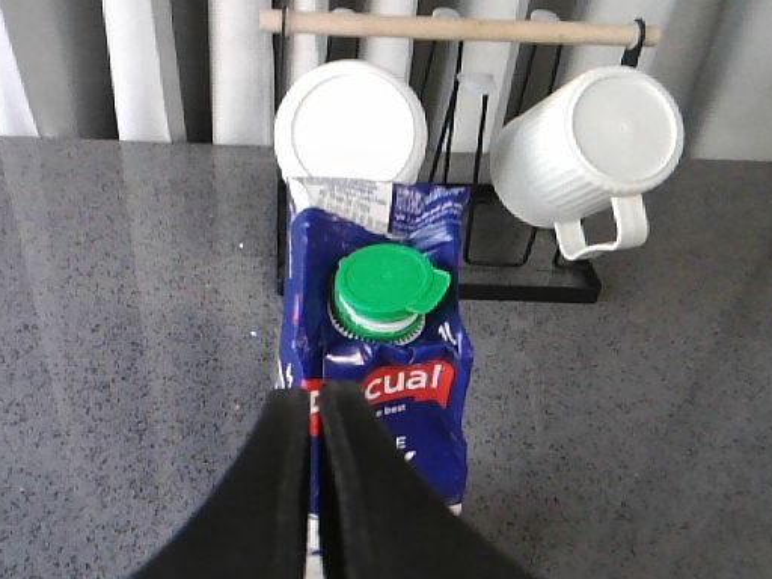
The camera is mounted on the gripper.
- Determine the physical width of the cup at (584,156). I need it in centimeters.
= 11.2
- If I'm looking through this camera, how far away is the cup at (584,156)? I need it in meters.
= 0.407
